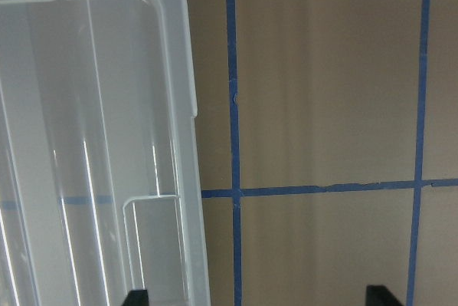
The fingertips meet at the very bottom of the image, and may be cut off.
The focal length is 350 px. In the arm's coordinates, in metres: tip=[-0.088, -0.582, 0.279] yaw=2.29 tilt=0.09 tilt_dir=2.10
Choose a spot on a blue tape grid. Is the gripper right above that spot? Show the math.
Blue tape grid: pixel (235, 193)
Where the gripper would land: (219, 190)
Gap right in the picture ≈ 0.019 m
Gap up in the picture ≈ -0.004 m
Picture right, in the arm's axes = (cos(yaw), sin(yaw)) = (cos(2.29), sin(2.29)) = (-0.659, 0.752)
Picture up, in the arm's axes = (-sin(yaw), cos(yaw)) = (-0.752, -0.659)
Move = gap right × picture right + gap up × picture up = 0.019 × (-0.659, 0.752) + (-0.004) × (-0.752, -0.659) = (-0.010, 0.017) m
Goal = tip + move = (-0.088, -0.582) + (-0.010, 0.017) = (-0.098, -0.565) m
Length of the move = √((-0.010)² + 0.017²) = 0.01972 m
Lined up (within 0.02 m)? 0.01972 < 0.02, so yes
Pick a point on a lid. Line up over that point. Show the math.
Lid: pixel (92, 208)
Where the gripper would land: (219, 190)
Gap right in the picture ≈ -0.154 m
Gap up in the picture ≈ -0.018 m
Picture right, in the arm's axes = (cos(yaw), sin(yaw)) = (cos(2.29), sin(2.29)) = (-0.659, 0.752)
Picture up, in the arm's axes = (-sin(yaw), cos(yaw)) = (-0.752, -0.659)
Move = gap right × picture right + gap up × picture up = -0.154 × (-0.659, 0.752) + (-0.018) × (-0.752, -0.659) = (0.115, -0.104) m
Goal = tip + move = (-0.088, -0.582) + (0.115, -0.104) = (0.027, -0.686) m
Length of the move = √(0.115² + (-0.104)²) = 0.155 m
Lined up to begin with (within 0.02 m)? 0.155 ≥ 0.02, so no
